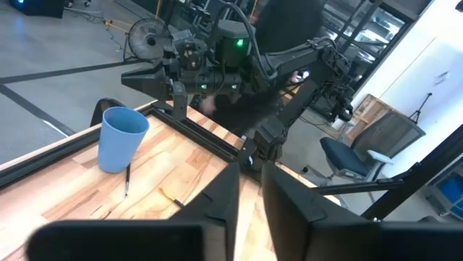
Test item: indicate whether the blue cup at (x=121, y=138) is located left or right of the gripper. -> Left
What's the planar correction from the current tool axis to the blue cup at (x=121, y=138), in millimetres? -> Left by 213 millimetres / down by 99 millimetres
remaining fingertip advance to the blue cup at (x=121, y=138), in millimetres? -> 299 millimetres
